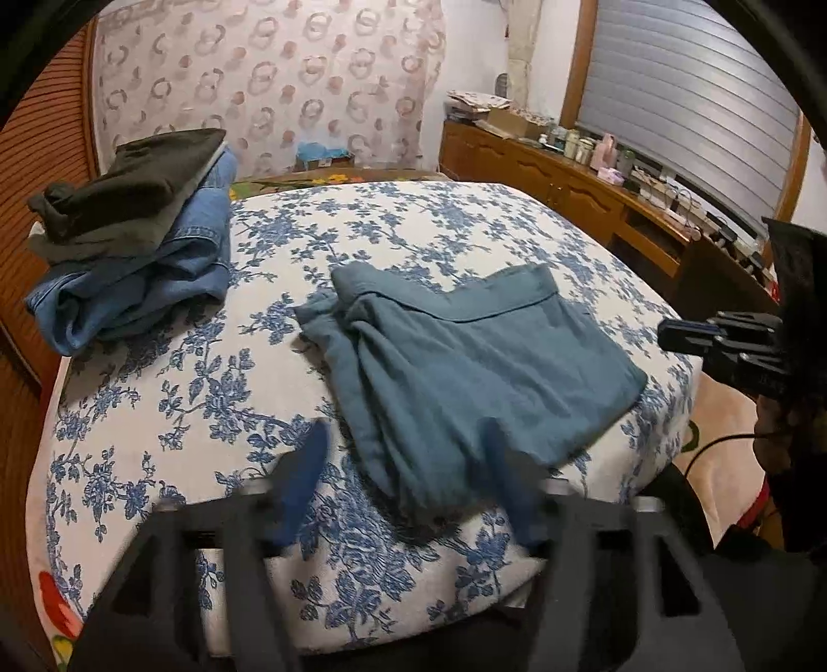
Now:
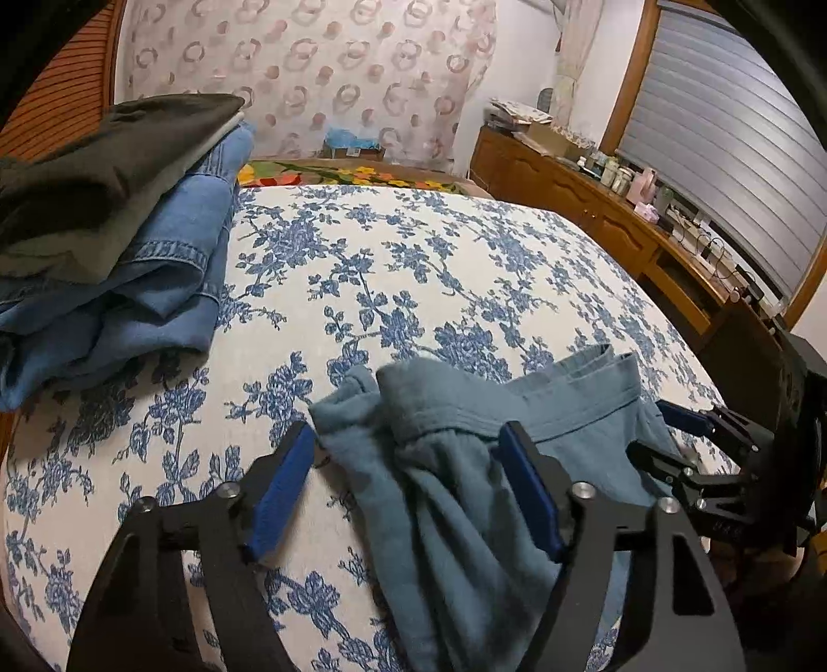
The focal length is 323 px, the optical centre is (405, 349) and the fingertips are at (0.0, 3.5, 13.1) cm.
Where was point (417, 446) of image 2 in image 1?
[354, 306]
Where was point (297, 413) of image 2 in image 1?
[287, 325]
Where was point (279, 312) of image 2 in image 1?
[272, 273]
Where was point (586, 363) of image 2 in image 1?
[503, 275]
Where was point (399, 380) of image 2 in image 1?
[342, 275]
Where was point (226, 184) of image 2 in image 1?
[224, 192]
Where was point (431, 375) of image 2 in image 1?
[360, 270]
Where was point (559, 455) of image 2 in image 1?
[479, 333]
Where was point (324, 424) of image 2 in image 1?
[302, 317]
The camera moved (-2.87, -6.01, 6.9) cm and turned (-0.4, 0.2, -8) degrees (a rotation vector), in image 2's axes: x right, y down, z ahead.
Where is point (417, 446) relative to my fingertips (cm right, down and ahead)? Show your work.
Same point in image 1: (354, 306)
Lens distortion: small
With the camera's turn undone = (354, 306) rotated by (0.4, -0.2, 8) degrees = (359, 297)
Disparity in y = 297 - 446 = -149 px
Pixels from centre = 297 - 349 = -52 px
Depth = (focal length × move down - pixels from centre × move ahead) / disparity = (323 × (-6.01) - (-52) × 6.9) / (-149) = (-1941.23 - (-358.8)) / (-149) = -1582.43 / (-149) = 10.6 cm
Right of the camera = (x - centre x) × depth / focal length = (417 - 405) × 10.6 / 323 = 0.4 cm
Down from the camera = (y - centre y) × depth / focal length = (446 - 349) × 10.6 / 323 = 3.2 cm
From the fingertips = (right, down, depth) - fingertips = (0.4, 3.2, 10.6) - (0.0, 3.5, 13.1) = (0.4, -0.3, -2.5) cm
Is that point where the fingertips would close? yes
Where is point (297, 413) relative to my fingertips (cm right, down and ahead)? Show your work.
Same point in image 1: (287, 325)
Lens distortion: small
With the camera's turn undone = (287, 325) rotated by (0.4, -0.2, 8) degrees = (290, 306)
Disparity in y = 306 - 413 = -107 px
Pixels from centre = 306 - 349 = -43 px
Depth = (focal length × move down - pixels from centre × move ahead) / disparity = (323 × (-6.01) - (-43) × 6.9) / (-107) = (-1941.23 - (-296.7)) / (-107) = -1644.53 / (-107) = 15.4 cm
Right of the camera ≈ -5.4 cm
Down from the camera ≈ 3.2 cm
From the fingertips = (right, down, depth) - fingertips = (-5.4, 3.2, 15.4) - (0.0, 3.5, 13.1) = (-5.4, -0.3, 2.3) cm
Is that point where the fingertips would close? no
